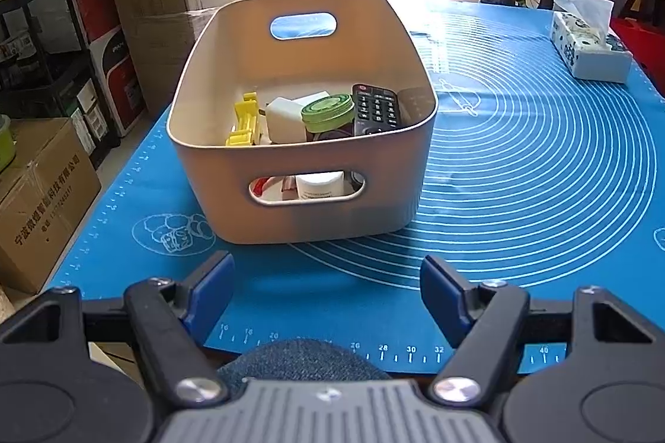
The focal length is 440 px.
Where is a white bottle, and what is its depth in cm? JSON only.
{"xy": [323, 185], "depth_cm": 35.5}
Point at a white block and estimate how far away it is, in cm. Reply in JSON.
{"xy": [288, 116], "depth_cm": 43.4}
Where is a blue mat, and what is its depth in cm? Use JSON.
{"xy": [537, 172], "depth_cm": 41.2}
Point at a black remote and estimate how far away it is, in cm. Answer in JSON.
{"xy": [377, 110], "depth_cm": 43.2}
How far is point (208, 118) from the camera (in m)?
0.425
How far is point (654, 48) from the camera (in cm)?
100.2
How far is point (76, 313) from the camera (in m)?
0.077
